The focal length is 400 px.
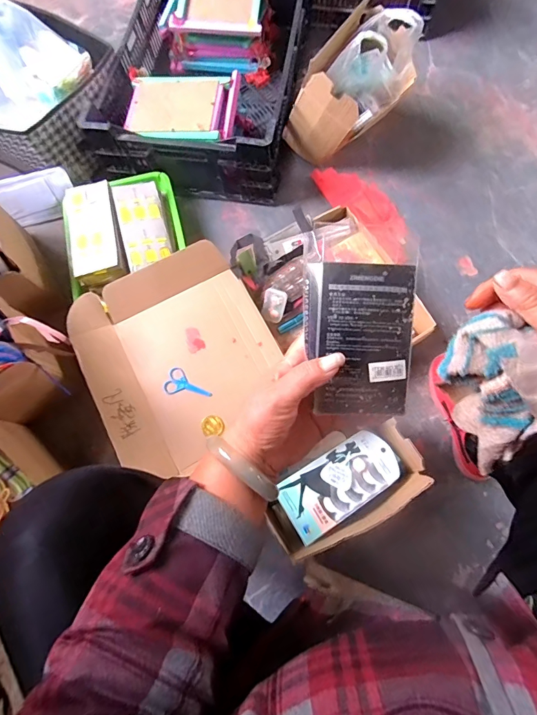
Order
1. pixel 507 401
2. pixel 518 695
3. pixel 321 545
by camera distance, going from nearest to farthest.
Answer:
pixel 518 695 < pixel 507 401 < pixel 321 545

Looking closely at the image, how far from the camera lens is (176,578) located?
281mm

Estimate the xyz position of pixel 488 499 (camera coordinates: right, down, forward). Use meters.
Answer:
(0.407, 0.260, 0.726)

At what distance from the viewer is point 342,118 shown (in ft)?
2.604

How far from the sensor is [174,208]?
861mm

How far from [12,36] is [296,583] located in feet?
4.191

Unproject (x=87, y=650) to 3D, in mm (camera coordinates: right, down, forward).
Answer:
(-113, 183, 262)

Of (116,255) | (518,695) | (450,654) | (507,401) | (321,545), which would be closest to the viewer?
(518,695)

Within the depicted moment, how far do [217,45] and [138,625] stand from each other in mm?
1221

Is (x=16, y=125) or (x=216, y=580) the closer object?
(x=216, y=580)

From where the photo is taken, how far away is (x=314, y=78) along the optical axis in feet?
2.449

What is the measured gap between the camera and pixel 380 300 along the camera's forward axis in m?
0.304

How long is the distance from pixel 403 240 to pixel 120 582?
84.3 centimetres

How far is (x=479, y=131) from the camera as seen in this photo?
0.979 meters

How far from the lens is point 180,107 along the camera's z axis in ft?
2.654

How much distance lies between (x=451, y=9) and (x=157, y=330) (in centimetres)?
120.0

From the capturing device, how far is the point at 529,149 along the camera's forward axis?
3.141ft

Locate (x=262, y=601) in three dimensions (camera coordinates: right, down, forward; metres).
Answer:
(-0.009, 0.422, 0.708)

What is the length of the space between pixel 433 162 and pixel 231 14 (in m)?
0.607

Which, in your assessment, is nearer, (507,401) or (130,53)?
(507,401)

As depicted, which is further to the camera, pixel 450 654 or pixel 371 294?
pixel 371 294

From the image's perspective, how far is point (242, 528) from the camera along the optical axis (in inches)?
11.91

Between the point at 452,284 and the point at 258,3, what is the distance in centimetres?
82.4
